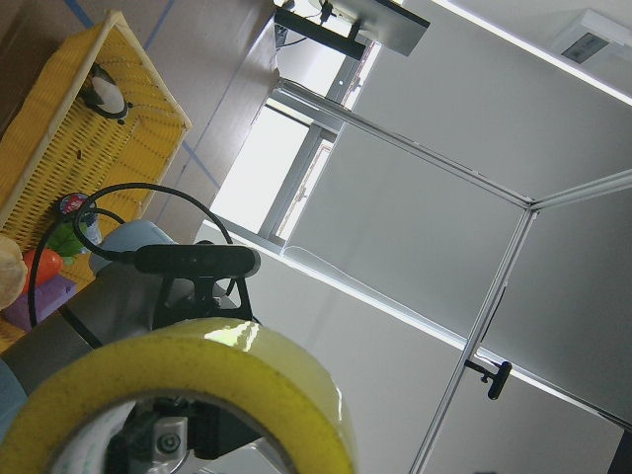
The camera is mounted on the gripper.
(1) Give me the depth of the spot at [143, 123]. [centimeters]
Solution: Depth: 68.6 cm.
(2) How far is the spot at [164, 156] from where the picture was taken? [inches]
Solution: Roughly 27.7 in.
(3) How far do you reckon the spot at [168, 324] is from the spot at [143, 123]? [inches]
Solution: The distance is about 17.3 in.
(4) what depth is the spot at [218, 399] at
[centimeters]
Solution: Somewhere near 14.3 cm.
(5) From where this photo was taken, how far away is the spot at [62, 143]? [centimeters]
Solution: It's about 54.9 cm away.
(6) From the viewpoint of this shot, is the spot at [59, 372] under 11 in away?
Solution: yes
